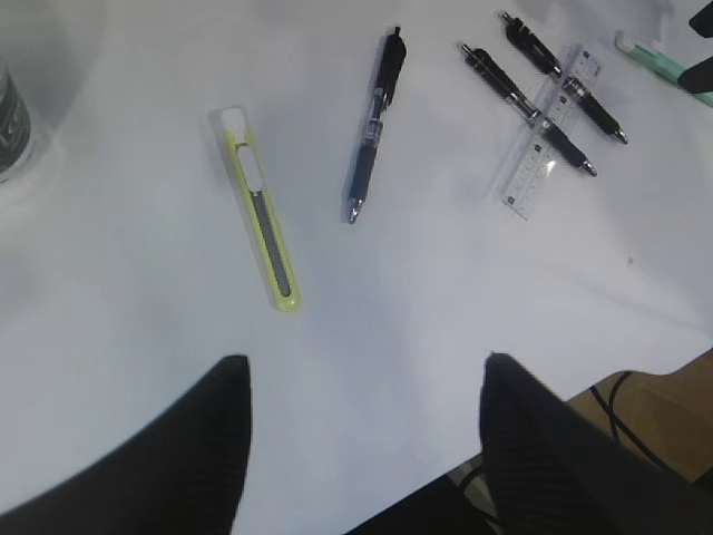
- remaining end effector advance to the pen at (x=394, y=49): 30.7 centimetres.
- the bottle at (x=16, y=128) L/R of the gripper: Left.
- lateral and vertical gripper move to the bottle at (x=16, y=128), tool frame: 16.0 centimetres to the left / 3.3 centimetres up.
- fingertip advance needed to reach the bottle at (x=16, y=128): 15.4 centimetres.
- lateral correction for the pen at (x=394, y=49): Right.
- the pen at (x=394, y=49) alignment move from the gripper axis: 2.2 centimetres to the right / 6.5 centimetres up.
